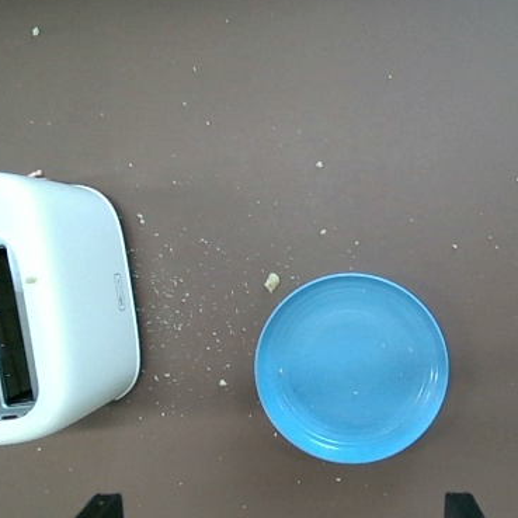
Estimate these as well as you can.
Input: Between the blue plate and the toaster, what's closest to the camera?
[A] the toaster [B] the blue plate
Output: [A]
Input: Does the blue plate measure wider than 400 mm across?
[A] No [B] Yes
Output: [A]
